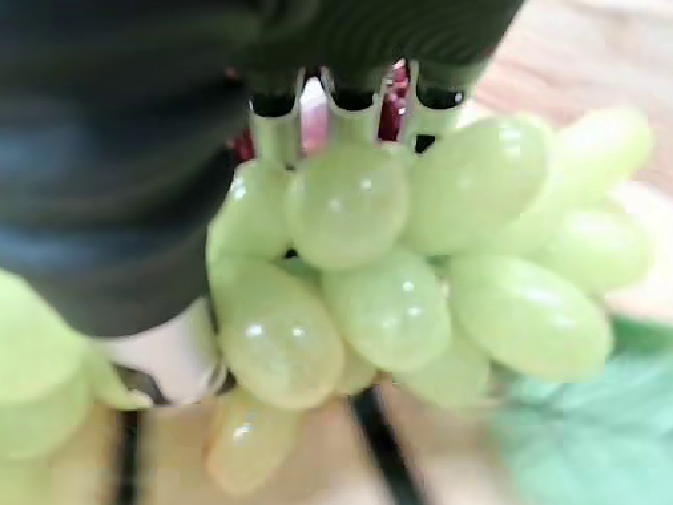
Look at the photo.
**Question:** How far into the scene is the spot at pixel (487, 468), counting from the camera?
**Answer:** Estimated at 12.4 centimeters.

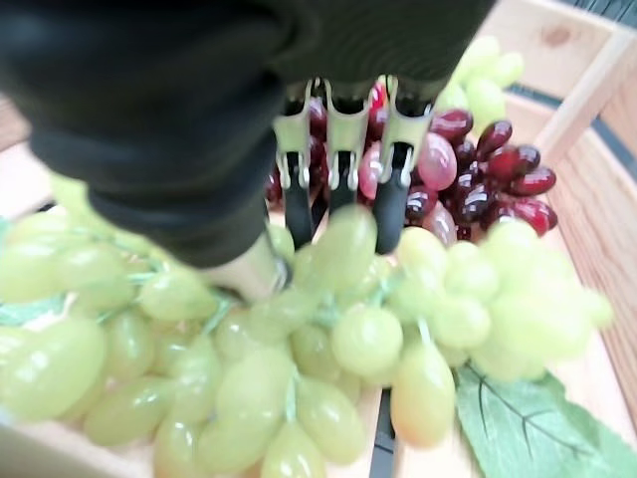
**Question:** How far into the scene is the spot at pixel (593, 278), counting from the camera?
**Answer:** Estimated at 25.4 centimeters.

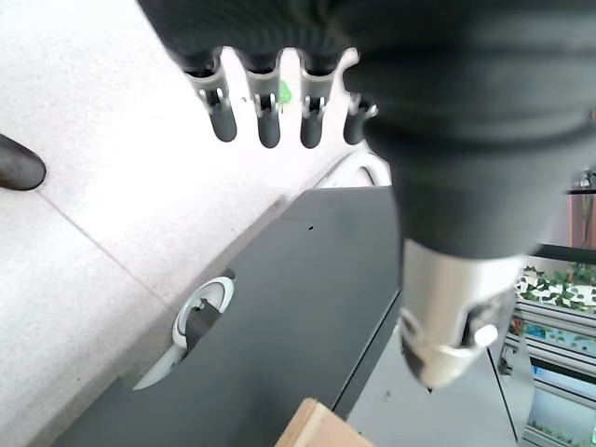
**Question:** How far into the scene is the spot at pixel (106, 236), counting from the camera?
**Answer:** Estimated at 51.3 centimeters.

